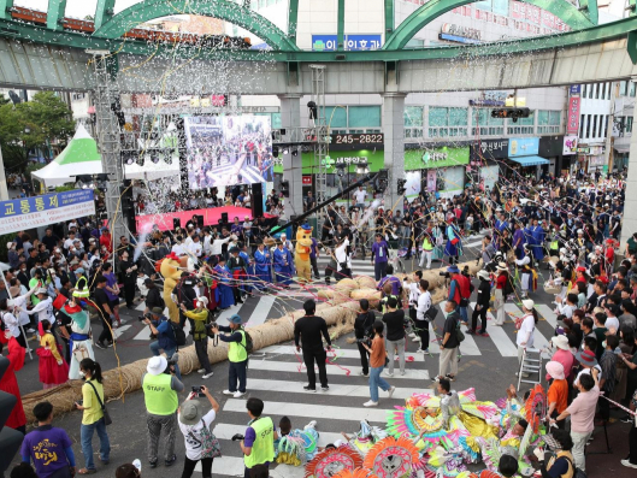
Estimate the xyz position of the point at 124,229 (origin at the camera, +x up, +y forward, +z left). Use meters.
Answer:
(0.29, 15.11, 5.86)

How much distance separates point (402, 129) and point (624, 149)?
40.7m

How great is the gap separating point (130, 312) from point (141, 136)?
7.43m

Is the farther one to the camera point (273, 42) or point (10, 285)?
point (273, 42)

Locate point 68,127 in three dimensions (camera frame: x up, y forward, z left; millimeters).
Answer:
(8126, 36354, 18163)

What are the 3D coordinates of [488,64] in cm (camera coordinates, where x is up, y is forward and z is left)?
(570, 1606, -554)

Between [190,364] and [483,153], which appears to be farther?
[483,153]

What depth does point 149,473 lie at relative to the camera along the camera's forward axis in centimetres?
679

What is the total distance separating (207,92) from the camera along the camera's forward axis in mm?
16172

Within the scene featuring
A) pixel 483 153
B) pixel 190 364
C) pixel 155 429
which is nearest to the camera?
pixel 155 429

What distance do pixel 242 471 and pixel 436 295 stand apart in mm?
7870

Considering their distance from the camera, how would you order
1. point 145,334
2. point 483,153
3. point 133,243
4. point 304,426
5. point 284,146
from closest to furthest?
point 304,426 → point 145,334 → point 133,243 → point 284,146 → point 483,153

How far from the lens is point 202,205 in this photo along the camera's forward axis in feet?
79.9

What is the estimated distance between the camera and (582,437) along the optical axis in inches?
246

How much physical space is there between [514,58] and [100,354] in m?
14.5

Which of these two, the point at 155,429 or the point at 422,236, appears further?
the point at 422,236

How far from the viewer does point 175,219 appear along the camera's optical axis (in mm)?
19810

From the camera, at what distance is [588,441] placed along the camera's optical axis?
7208mm

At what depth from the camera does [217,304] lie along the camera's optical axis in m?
13.3

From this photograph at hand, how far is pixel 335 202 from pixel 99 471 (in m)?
18.3

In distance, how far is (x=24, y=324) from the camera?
10.9 metres

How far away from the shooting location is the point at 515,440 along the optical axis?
6467 millimetres

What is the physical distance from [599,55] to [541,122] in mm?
30082
